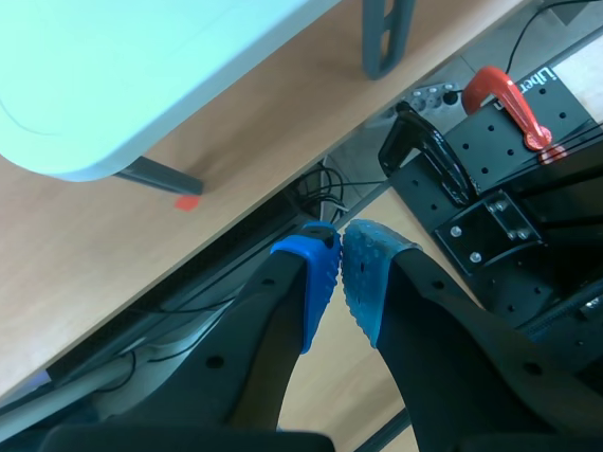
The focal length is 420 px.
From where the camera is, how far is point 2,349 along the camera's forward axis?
47.6cm

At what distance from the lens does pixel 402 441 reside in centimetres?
41.1

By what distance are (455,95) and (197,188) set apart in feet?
2.875

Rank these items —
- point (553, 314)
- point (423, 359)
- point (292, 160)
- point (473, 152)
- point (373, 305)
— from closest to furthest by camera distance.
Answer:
point (423, 359) → point (373, 305) → point (553, 314) → point (473, 152) → point (292, 160)

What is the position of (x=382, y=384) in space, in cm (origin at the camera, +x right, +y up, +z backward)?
(8.1, -15.8, -41.3)

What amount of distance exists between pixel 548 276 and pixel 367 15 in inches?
11.34

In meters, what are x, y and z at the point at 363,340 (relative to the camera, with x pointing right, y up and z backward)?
(0.062, -0.114, -0.415)

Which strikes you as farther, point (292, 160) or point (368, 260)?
point (292, 160)

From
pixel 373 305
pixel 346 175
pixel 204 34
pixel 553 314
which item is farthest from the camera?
pixel 346 175

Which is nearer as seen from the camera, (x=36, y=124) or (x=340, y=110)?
(x=36, y=124)

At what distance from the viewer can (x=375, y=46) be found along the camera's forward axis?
0.363 m

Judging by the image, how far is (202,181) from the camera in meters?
0.450

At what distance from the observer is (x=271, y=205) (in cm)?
60.0

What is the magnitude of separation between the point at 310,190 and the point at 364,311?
82.2 cm

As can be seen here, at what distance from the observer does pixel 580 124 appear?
39.0 centimetres

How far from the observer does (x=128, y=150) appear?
0.804 ft

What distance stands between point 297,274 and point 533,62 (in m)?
1.193

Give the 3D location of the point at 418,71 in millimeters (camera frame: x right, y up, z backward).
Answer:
(122, 161, -431)

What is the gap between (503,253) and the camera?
14.86 inches

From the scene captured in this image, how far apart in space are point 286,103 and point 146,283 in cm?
24.8

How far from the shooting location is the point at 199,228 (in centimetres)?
45.1

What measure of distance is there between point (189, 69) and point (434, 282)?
0.197 metres

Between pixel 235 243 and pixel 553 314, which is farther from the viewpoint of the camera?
pixel 235 243
